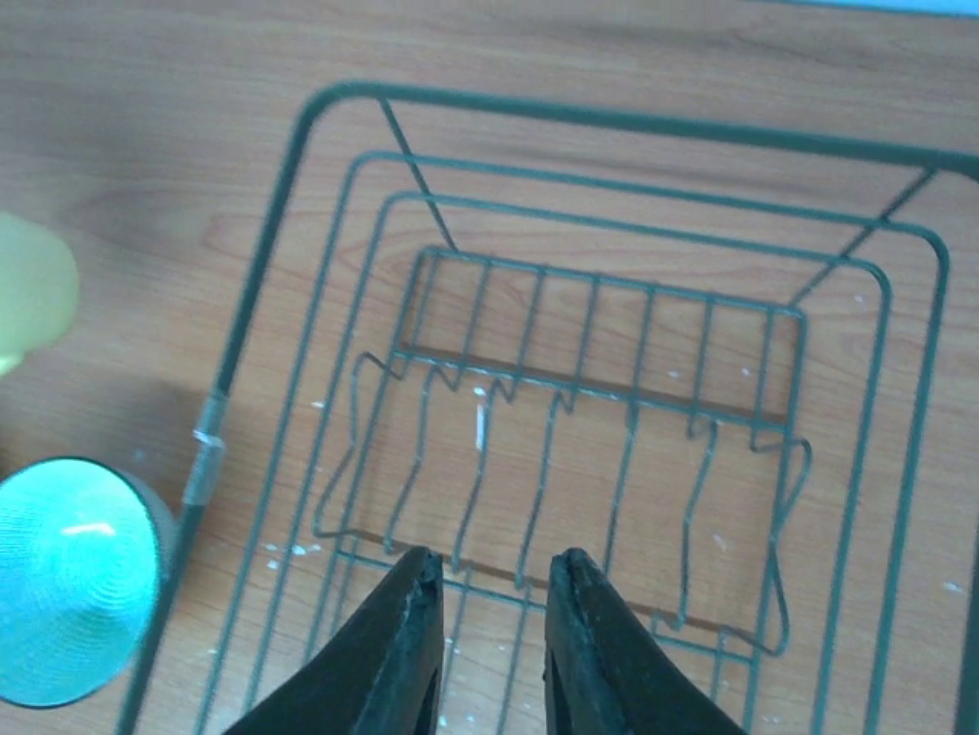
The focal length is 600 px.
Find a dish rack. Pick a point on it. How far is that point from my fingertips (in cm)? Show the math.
Where the fingertips would meet: at (498, 568), depth ≈ 9.6 cm
Dish rack: at (644, 394), depth ≈ 31.1 cm
Forward = object depth − fingertip depth = 31.1 − 9.6 = 21.5 cm
Right of the fingertips ≈ 7.9 cm
Down from the fingertips ≈ -1.7 cm
Straight-line distance = √(forward² + right² + down²) = √(21.5² + 7.9² + (-1.7)²) = 23.0 cm
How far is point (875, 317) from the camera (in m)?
0.300
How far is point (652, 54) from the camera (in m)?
0.347
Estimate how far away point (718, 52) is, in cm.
34.1
